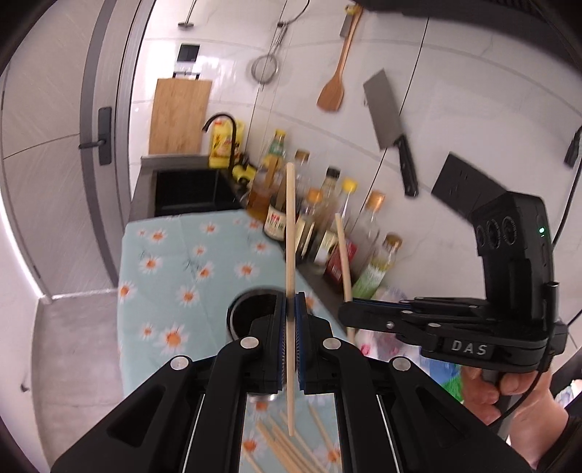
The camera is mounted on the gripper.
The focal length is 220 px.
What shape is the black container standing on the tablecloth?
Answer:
It is a cylinder with an open top.
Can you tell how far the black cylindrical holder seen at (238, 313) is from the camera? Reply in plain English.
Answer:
About 0.252 m.
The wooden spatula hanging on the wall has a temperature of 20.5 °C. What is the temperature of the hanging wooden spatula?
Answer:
20.5 °C
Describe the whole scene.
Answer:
A black gripper reaches over a kitchen counter covered with a light blue, flower-patterned cloth, with a pale thin stick at its jaws and an open black container just beyond. Bottles line the tiled wall, utensils hang above them, and a dark sink with a black tap is at the back. A hand is visible on the right beside a second black device.
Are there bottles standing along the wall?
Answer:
Yes, a group of bottles stands along the wall.
